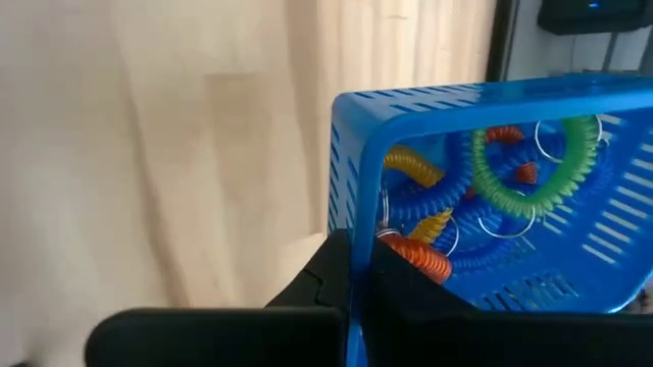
Could you estimate how far point (590, 105) is from the camera in cm? Reply in plain English. In camera coordinates, point (590, 105) has a depth of 8.4 cm.
Between point (190, 53) and point (172, 133), how far is it in cm? Reply in plain English. Going straight from point (172, 133) to point (190, 53) covers 5.4 cm.
Hey, which is nearer the camera, point (296, 98) or point (172, 133)? Reply in plain English. When point (296, 98) and point (172, 133) are compared by distance to the camera, the closer is point (172, 133).
Which one is farther, camera-wise: point (373, 109) or point (180, 88)? Reply in plain English. Of point (373, 109) and point (180, 88), the one sitting further away is point (180, 88).
Looking at this photo, what's the depth of point (190, 53) in cm? Reply in plain English. Relative to the camera, point (190, 53) sits at a depth of 21.5 cm.
How far does the camera sit from point (336, 66) in cm? Reply in plain English. From the viewpoint of this photo, point (336, 66) is 28.1 cm away.
